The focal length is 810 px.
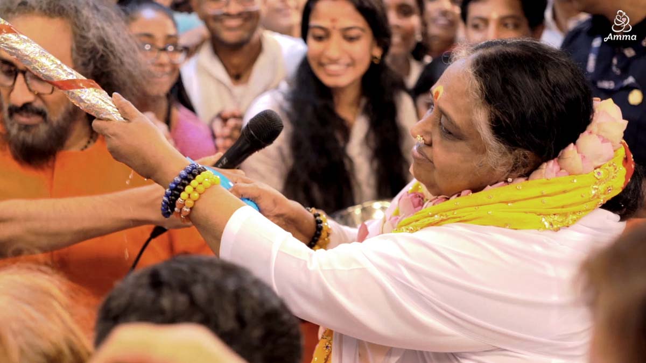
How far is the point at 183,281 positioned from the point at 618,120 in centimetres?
141

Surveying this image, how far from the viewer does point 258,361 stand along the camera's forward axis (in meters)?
0.96

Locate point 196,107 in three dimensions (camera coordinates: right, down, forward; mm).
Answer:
(-713, -418, 4527)

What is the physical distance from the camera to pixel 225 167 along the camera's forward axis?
2271 millimetres

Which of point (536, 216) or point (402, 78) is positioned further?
point (402, 78)

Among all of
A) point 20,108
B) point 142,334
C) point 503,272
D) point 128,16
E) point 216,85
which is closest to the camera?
point 142,334

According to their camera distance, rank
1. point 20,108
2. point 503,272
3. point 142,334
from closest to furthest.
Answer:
point 142,334, point 503,272, point 20,108

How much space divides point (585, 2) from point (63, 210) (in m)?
2.29

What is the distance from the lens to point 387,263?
1.90 meters

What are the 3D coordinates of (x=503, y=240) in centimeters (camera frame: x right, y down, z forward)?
(43, 14, 189)

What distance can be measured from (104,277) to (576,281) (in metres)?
1.68

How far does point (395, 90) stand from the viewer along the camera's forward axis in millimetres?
4277

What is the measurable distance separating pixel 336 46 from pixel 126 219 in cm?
208

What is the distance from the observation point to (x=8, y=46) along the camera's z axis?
6.64 ft

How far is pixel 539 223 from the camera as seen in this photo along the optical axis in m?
1.93

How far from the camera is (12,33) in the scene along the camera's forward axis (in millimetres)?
2029

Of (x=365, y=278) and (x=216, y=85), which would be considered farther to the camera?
(x=216, y=85)

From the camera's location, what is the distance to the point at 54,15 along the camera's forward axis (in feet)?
8.22

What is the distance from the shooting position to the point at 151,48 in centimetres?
396

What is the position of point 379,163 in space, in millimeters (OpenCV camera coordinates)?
(283, -92, 4043)

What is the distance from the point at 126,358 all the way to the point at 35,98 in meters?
1.78

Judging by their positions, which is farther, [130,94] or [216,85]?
[216,85]

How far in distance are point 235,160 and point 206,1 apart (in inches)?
104
